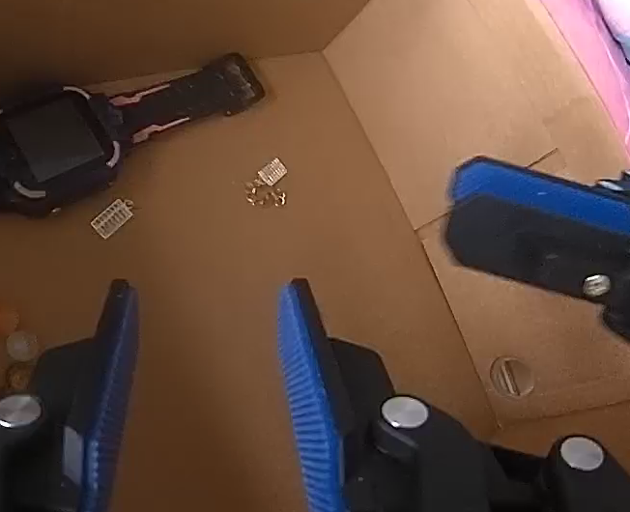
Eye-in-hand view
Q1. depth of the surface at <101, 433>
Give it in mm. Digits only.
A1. 78

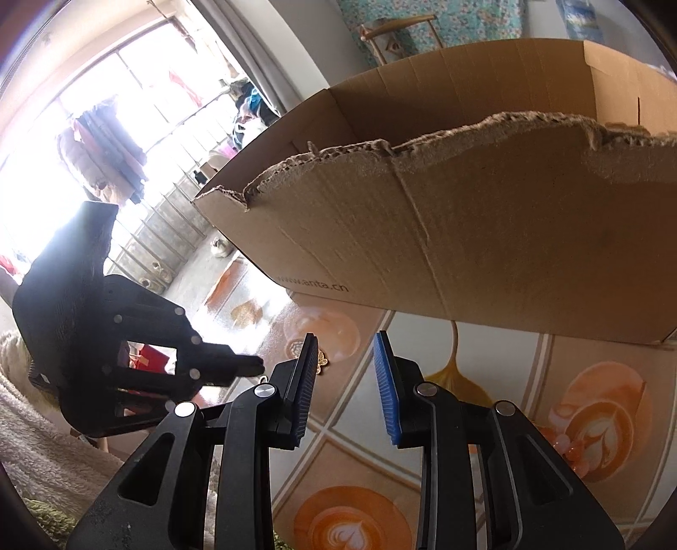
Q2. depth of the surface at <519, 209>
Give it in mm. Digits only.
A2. 69

